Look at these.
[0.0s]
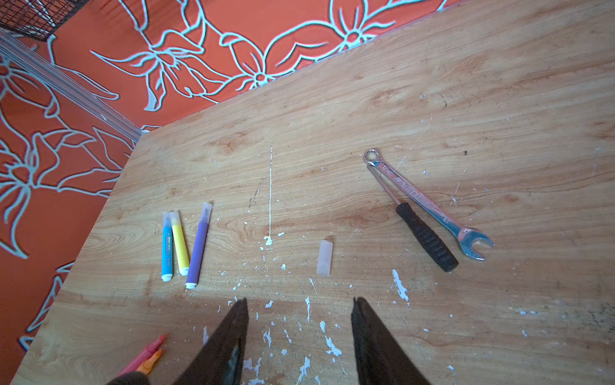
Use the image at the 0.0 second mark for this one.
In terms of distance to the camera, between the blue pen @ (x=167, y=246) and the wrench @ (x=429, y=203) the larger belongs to the blue pen.
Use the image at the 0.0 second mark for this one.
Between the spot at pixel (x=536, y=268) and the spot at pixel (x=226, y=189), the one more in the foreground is the spot at pixel (x=536, y=268).
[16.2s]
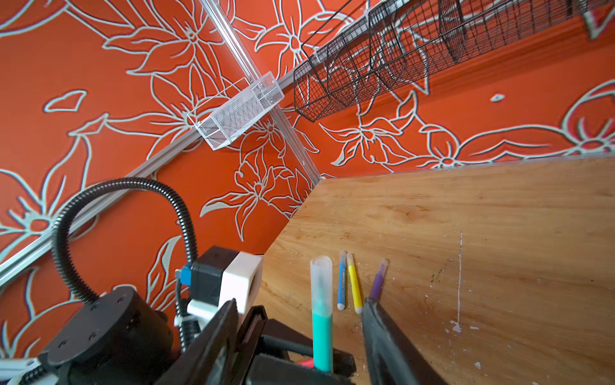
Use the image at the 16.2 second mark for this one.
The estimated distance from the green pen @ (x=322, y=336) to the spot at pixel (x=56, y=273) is 64.7 cm.
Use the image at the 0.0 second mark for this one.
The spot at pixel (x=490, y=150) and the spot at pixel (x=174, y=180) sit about 56.7 cm from each other.
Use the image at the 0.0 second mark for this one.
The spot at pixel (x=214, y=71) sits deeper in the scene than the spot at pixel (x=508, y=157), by 31.2 cm.
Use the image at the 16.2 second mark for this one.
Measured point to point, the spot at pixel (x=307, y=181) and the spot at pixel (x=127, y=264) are 66.2 cm apart.
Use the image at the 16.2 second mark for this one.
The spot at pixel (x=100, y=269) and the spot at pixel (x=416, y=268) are 71.7 cm apart.
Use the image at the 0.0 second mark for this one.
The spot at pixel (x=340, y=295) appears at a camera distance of 23.8 cm.
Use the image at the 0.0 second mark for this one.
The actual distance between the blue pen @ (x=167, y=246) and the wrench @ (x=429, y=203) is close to 41.7 cm.
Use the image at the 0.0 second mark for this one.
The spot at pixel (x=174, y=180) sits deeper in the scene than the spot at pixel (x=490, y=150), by 26.1 cm.
